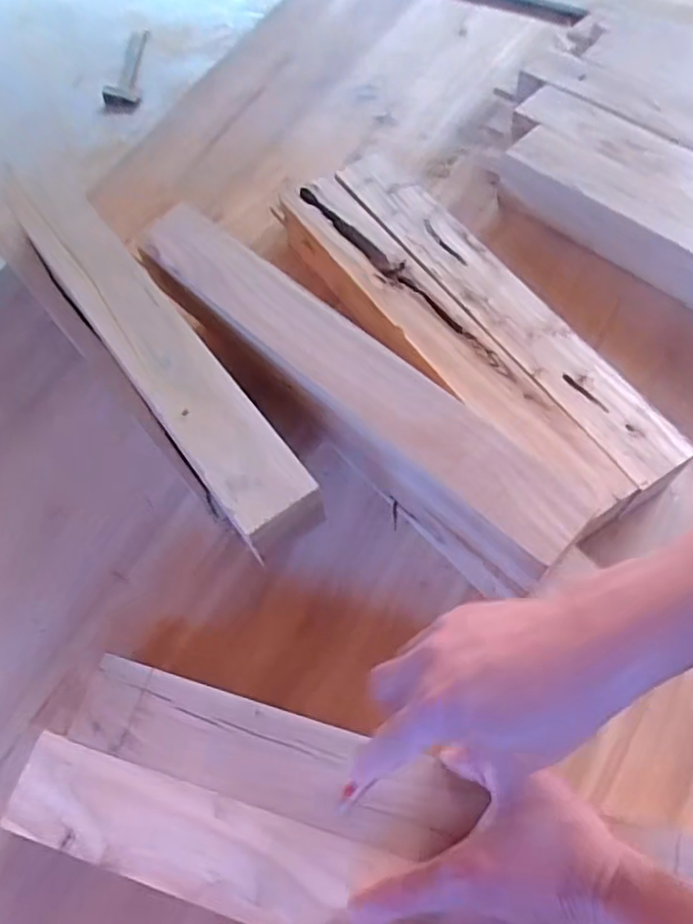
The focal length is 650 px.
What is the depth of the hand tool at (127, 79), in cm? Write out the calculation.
Edge pixels: (137, 31), (126, 113)
Real span across the line of sight ≈ 19.4 cm
Span in the image = sqrt((137 - 126)^2 + (113 - 31)^2) = 83 px
Distance from the camera = focal length * real span / span in the image = 650 * 19.4 / 83 = 151.9 cm
